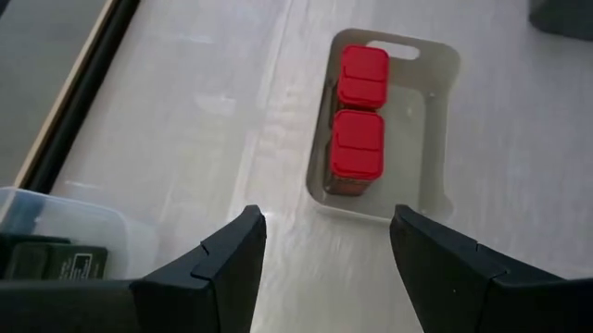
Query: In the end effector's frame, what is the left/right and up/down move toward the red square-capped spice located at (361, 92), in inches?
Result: right: 1.9 / up: 1.1
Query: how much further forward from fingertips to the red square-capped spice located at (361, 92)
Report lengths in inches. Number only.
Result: 7.8
